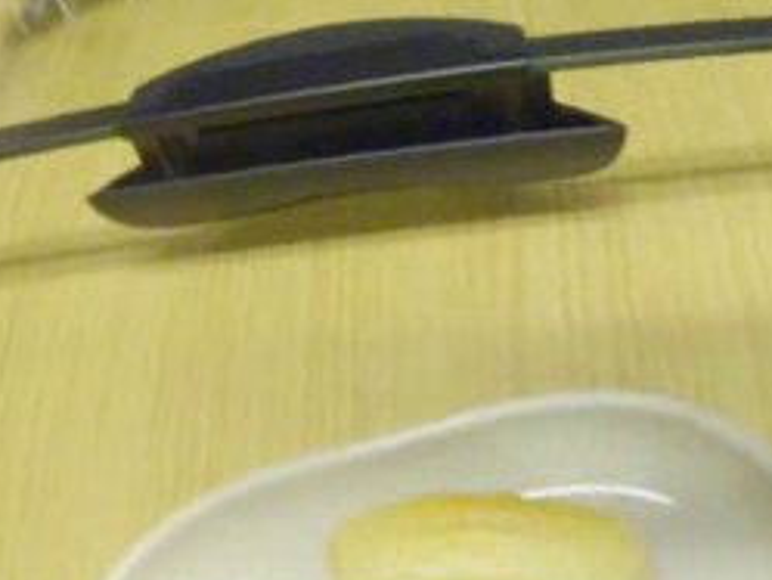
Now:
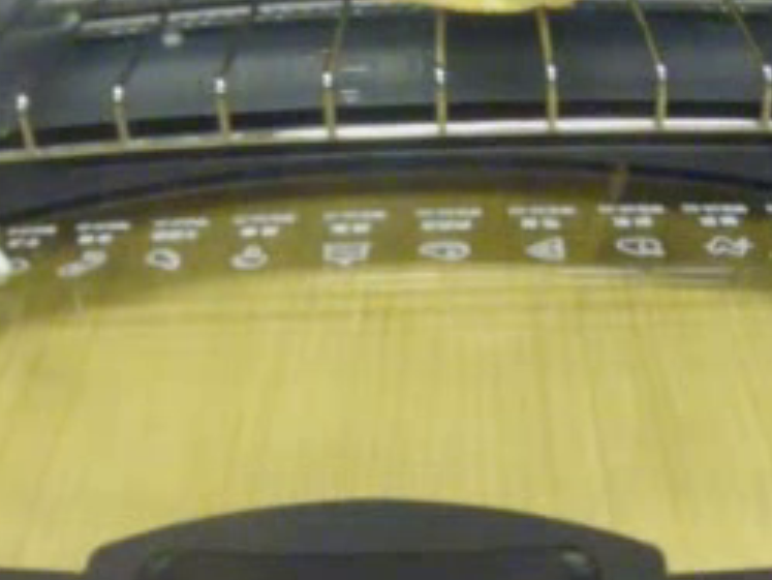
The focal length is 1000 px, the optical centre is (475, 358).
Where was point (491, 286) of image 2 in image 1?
out of view
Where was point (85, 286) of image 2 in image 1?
out of view
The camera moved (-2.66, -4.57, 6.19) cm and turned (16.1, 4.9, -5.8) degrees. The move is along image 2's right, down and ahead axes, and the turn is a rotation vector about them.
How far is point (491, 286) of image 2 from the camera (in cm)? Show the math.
Same point in image 1: out of view, so can't triangulate
Depth by eye ≈ 23.4 cm
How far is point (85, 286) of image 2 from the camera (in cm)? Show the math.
Same point in image 1: out of view, so can't triangulate
Depth by eye ≈ 24.0 cm
